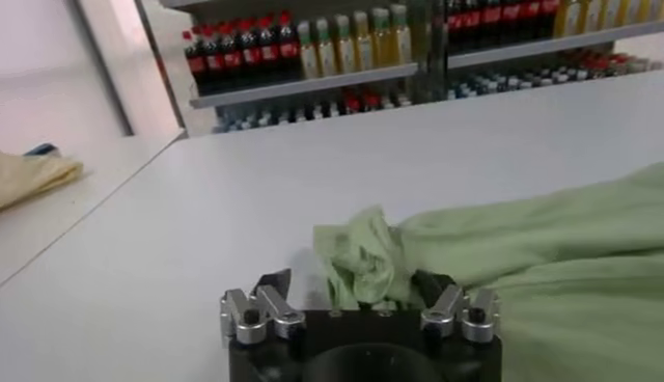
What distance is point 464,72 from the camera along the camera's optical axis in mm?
1490

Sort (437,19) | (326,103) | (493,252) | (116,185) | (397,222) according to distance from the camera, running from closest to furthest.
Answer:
1. (493,252)
2. (397,222)
3. (116,185)
4. (437,19)
5. (326,103)

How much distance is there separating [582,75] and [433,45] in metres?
0.638

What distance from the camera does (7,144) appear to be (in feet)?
5.881

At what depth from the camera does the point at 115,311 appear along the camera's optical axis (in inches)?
9.68

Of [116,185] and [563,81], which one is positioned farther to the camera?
[563,81]

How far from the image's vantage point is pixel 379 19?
123.3cm

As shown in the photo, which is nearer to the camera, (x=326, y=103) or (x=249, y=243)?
(x=249, y=243)

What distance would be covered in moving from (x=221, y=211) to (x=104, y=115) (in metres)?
1.920

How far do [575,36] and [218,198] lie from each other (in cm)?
142.7

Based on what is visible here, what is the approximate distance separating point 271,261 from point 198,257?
67 mm

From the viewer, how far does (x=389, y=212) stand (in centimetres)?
31.2

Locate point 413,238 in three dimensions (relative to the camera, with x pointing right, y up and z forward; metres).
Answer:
(0.061, -0.034, 0.268)

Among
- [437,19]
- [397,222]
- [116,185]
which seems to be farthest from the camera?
[437,19]

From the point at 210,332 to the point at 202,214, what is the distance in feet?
0.530

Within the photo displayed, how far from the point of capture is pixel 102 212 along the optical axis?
15.42 inches

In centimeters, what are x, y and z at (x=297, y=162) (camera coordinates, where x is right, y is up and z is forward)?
(-4.9, 4.1, 43.9)

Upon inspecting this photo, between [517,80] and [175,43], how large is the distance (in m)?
1.468

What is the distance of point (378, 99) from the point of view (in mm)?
1398

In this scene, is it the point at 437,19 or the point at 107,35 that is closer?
the point at 437,19

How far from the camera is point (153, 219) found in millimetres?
360

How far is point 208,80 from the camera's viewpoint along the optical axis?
4.178 feet

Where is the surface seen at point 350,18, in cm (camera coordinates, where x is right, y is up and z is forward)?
(5.5, 65.3, 125.9)
